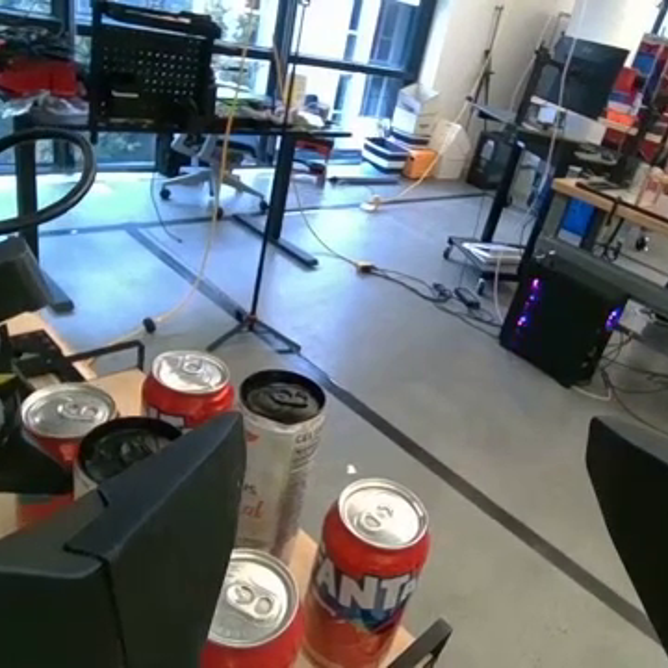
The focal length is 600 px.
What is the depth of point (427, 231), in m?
4.56
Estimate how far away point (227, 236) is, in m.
3.58
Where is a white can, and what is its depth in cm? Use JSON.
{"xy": [282, 398], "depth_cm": 37.5}
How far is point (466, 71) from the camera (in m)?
5.82
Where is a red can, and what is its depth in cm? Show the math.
Position in the image: (373, 550)
Opposite edges: (315, 564), (415, 587)
Size in pixels = √((415 − 315)² + (587 − 564)²) = 103 px
True size ≈ 6.0 cm
Distance = focal length × true size / size in pixels = 600 × 6.0 / 103 = 35.0 cm
